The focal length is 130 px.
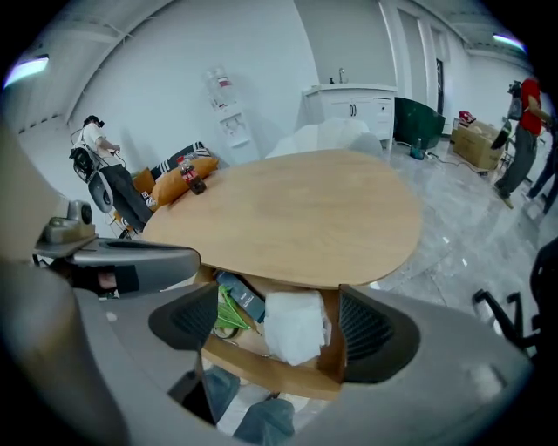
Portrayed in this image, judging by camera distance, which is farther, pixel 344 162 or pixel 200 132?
pixel 200 132

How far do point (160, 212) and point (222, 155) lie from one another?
1370 millimetres

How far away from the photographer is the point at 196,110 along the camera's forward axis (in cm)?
114.8

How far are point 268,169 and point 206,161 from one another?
0.35 m

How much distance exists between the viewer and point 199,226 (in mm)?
324

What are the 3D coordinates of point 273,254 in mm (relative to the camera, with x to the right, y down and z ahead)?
(-6, 55, 207)

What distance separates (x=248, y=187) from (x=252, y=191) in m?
0.03

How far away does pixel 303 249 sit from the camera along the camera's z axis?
7.82 inches

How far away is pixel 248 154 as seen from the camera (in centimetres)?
134.8

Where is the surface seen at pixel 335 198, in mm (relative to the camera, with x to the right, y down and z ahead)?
(120, -46, 258)

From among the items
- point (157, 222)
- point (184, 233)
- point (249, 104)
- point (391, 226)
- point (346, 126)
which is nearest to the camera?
point (391, 226)

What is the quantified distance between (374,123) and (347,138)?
0.81 meters

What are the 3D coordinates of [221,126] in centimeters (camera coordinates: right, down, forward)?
(-56.4, -95.7, 112.3)

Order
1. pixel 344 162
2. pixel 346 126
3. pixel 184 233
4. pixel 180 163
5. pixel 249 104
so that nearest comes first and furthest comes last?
pixel 184 233
pixel 344 162
pixel 180 163
pixel 346 126
pixel 249 104

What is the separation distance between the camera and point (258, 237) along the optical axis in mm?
241

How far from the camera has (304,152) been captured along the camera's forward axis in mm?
486

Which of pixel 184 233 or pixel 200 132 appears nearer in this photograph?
pixel 184 233

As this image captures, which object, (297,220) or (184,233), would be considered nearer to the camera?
(297,220)

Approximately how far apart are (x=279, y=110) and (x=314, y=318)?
1.85 meters

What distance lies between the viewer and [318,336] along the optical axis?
148 mm

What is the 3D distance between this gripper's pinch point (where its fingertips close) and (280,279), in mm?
77

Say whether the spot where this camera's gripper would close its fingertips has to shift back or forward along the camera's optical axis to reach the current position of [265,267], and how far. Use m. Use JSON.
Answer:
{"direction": "forward", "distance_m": 0.087}

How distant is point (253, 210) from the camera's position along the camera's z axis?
30.3 cm

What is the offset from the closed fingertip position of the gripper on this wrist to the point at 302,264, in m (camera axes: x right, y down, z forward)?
(0.044, 0.010, 0.076)

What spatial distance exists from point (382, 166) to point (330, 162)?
0.15 m

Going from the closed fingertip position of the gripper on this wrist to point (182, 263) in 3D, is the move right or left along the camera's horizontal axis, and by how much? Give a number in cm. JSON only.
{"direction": "left", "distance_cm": 7.7}

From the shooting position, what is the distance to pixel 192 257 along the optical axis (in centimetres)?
11.2
